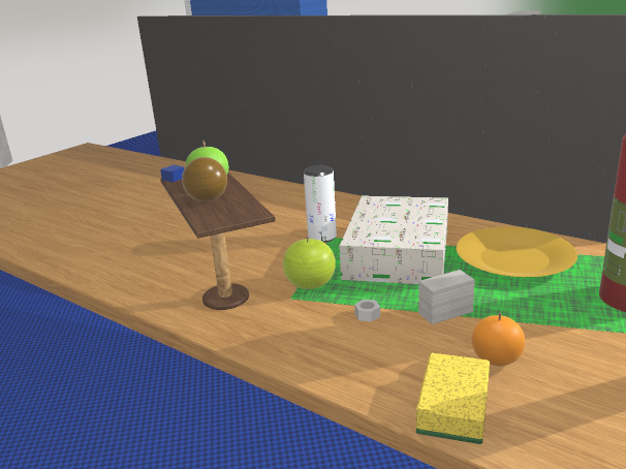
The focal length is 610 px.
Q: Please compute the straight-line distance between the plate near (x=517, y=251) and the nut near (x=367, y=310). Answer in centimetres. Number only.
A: 32.4
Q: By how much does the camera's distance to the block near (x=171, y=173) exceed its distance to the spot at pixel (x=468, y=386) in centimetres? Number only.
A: 26.9
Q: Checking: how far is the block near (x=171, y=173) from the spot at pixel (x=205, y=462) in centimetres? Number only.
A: 126.5
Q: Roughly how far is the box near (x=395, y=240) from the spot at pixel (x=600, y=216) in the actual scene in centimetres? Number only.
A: 59.7
